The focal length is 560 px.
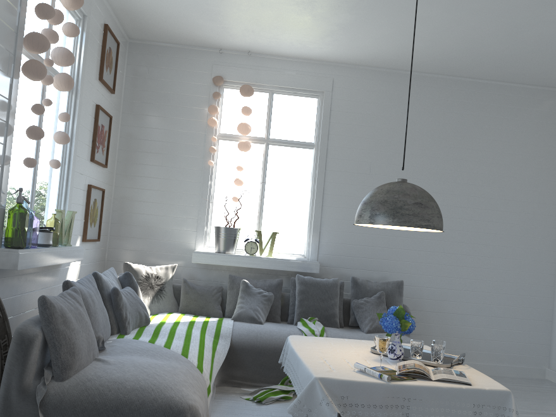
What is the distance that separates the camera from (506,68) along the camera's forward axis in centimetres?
654

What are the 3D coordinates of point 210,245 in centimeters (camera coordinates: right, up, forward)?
(-82, -46, 685)

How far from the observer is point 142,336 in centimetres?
469

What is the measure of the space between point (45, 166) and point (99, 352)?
1.66 metres

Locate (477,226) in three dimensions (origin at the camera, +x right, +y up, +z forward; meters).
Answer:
(2.50, -0.23, 6.98)

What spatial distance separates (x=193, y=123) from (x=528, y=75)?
13.4 feet

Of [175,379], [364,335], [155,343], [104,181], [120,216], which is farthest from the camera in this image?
[120,216]

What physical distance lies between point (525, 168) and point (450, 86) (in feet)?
4.63

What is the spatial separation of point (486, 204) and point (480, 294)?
113 centimetres

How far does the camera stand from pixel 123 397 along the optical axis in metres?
3.21

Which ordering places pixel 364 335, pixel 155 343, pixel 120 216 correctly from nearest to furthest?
pixel 155 343 < pixel 364 335 < pixel 120 216

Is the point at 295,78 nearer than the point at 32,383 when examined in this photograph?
No

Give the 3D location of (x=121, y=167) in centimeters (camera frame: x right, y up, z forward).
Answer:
(-187, 49, 676)

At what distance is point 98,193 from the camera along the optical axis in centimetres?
603

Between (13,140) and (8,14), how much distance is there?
86 centimetres

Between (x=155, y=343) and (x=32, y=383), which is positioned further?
(x=155, y=343)

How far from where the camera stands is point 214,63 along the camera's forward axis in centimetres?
689

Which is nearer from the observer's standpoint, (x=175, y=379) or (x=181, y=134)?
(x=175, y=379)

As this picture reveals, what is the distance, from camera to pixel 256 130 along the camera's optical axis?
695 cm

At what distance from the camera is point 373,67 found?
6.98 metres

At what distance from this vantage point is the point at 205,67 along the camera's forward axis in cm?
688

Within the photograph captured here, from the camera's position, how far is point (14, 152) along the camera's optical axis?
4066mm

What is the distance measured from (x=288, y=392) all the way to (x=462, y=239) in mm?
3155
